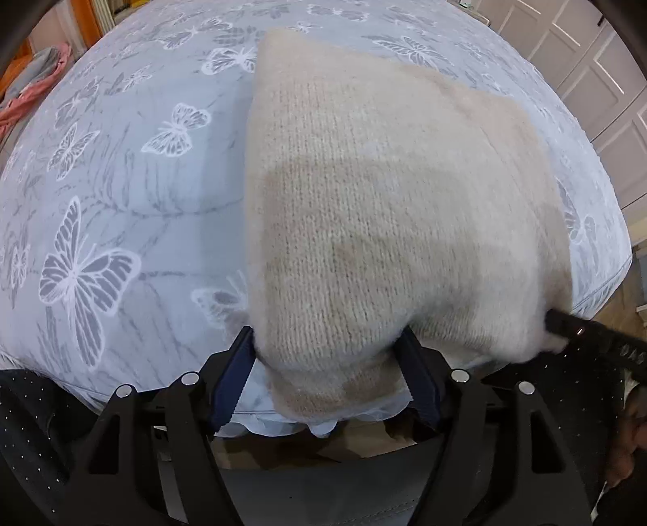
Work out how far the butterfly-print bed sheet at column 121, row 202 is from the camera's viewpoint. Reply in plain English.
It's 150 mm away.
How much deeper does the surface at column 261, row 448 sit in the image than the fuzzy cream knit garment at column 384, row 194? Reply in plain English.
Close to 371 mm.
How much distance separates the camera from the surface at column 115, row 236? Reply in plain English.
About 142 mm from the camera.
